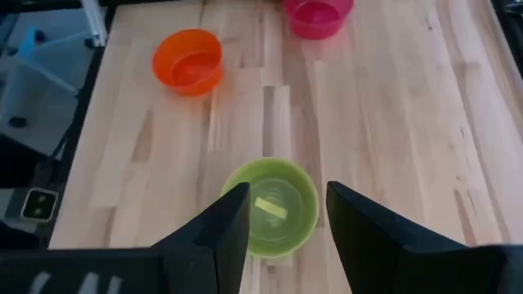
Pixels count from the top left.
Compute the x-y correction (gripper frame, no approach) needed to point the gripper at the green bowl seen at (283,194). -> right 1.2 cm, then down 12.4 cm
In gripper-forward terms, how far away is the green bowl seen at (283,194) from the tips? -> about 20.8 cm
